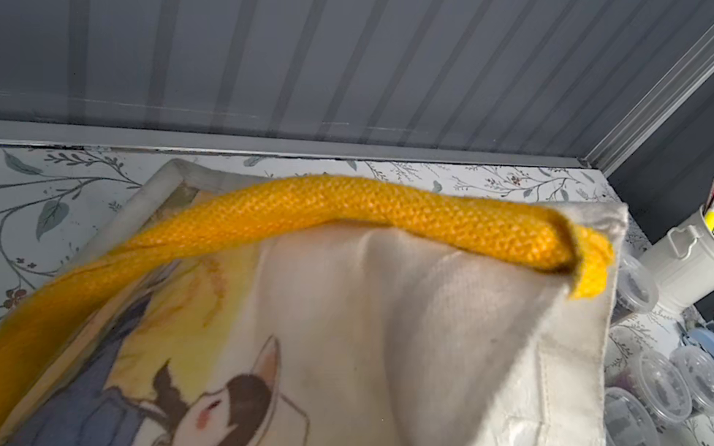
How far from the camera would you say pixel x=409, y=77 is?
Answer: The depth is 53.5cm.
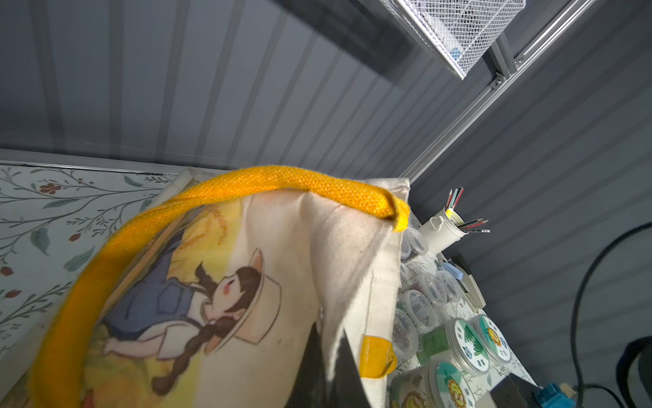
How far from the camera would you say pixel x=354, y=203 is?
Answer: The depth is 11.4cm.
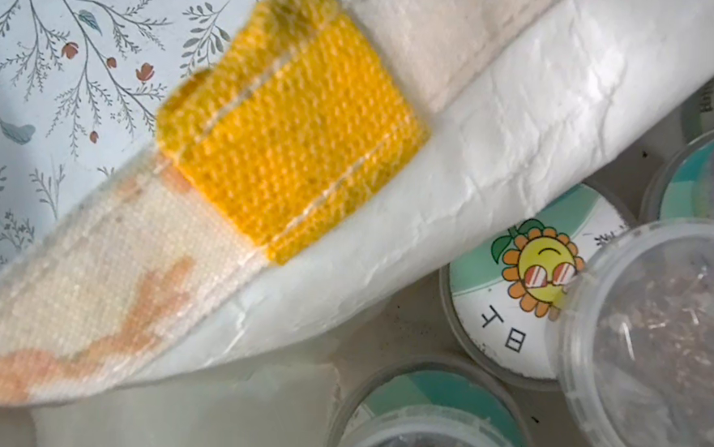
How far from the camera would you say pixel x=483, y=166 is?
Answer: The depth is 12.4cm.
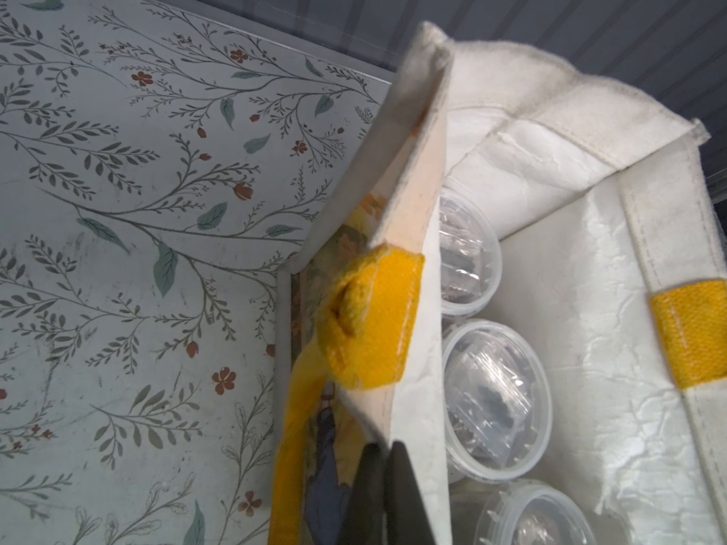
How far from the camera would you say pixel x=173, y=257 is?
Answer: The depth is 28.5cm.
